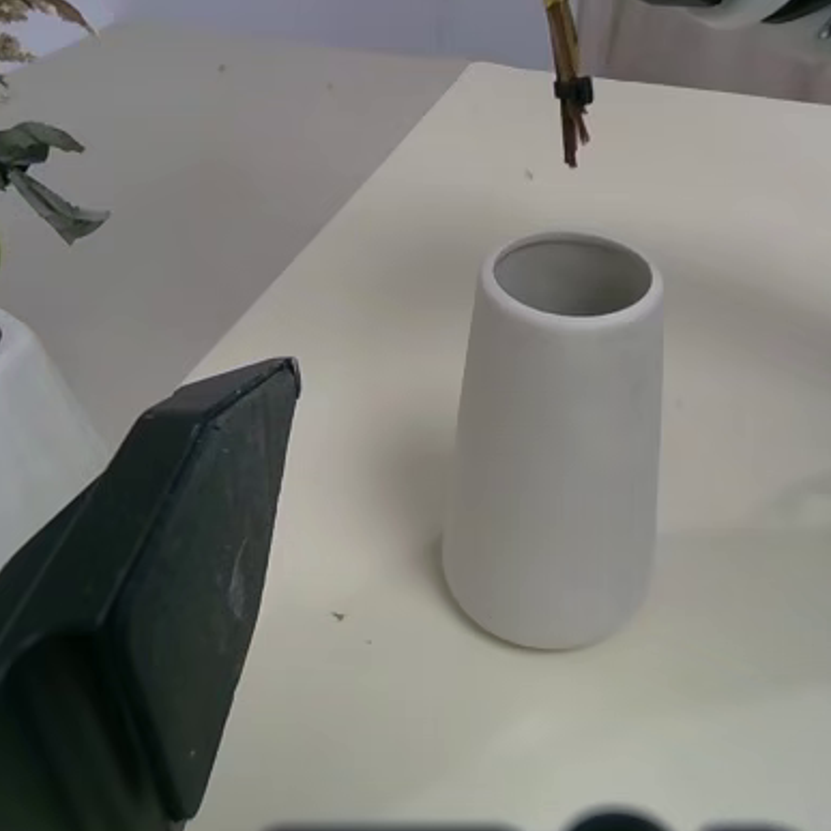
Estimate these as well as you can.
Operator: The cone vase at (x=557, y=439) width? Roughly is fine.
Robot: approximately 7 cm
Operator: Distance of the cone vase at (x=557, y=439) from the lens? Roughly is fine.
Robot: approximately 25 cm
